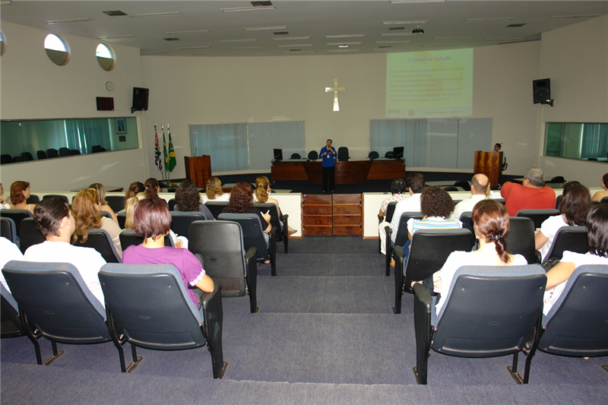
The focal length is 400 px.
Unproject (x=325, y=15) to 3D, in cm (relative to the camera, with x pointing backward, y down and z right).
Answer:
(-800, -369, 43)

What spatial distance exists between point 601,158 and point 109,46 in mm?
12647

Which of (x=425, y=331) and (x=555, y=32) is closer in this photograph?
(x=425, y=331)

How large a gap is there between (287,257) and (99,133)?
8.24 metres

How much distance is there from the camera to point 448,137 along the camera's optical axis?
45.7 ft

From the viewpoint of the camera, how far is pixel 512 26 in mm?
9711

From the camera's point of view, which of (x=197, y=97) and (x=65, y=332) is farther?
(x=197, y=97)

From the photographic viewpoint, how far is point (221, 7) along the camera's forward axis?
23.9 feet

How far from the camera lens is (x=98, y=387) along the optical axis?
2.07 m

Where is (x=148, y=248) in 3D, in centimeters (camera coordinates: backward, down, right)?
(-229, 26, -88)

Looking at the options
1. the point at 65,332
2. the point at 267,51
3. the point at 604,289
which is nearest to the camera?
the point at 604,289

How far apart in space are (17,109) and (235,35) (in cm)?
497

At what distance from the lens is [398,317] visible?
10.3ft

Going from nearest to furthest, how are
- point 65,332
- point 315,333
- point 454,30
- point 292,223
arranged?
point 65,332
point 315,333
point 292,223
point 454,30

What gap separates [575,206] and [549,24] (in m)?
8.60

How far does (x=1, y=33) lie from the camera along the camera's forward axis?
7.89m

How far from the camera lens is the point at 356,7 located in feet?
24.3

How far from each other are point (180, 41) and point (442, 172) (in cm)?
941

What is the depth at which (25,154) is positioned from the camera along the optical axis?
340 inches

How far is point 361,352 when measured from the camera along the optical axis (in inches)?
104

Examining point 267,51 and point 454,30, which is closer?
point 454,30

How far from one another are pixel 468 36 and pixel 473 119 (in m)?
3.41

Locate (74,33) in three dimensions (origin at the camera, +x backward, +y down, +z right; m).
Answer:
(-9.40, -3.92, -5.34)
